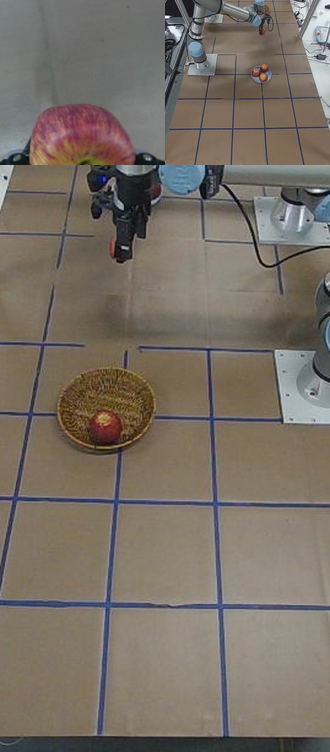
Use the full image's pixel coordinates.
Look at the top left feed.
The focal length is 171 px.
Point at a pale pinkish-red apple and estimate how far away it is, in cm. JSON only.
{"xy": [82, 135], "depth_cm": 10.2}
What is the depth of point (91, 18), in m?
0.235
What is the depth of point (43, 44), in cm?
23.2
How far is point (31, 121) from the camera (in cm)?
23.1
